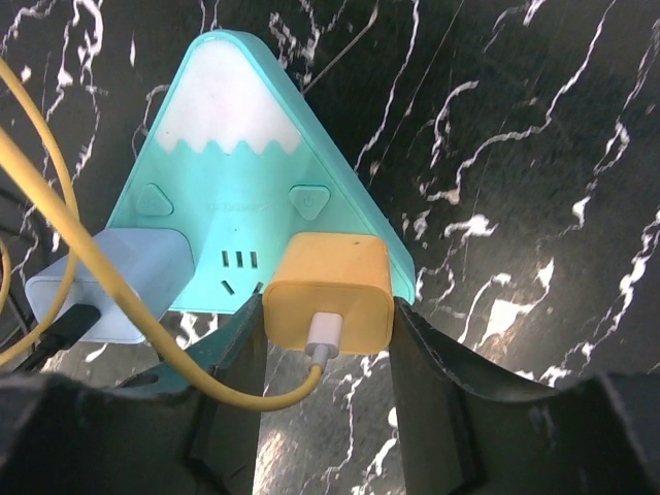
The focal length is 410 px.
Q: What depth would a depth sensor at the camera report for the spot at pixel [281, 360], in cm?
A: 22.3 cm
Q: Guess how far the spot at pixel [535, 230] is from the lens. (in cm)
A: 19.0 cm
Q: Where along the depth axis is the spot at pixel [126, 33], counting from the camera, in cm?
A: 19.2 cm
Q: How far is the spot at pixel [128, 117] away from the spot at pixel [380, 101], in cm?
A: 12.5 cm
